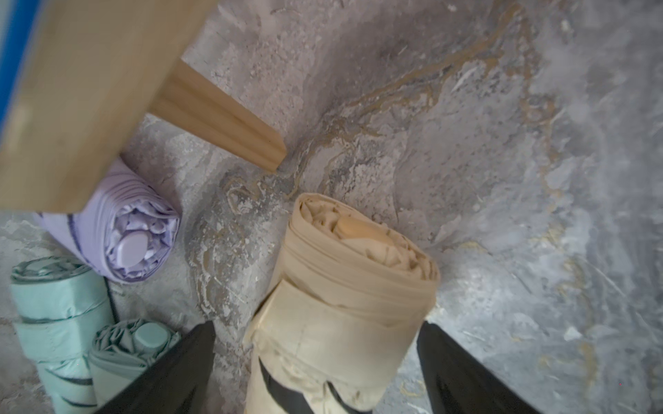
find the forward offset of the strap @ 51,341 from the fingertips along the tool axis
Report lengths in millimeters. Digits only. 46
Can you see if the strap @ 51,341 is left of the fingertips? Yep.
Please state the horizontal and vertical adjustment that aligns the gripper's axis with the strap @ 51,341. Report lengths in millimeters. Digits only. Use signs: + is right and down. (-197, 73)
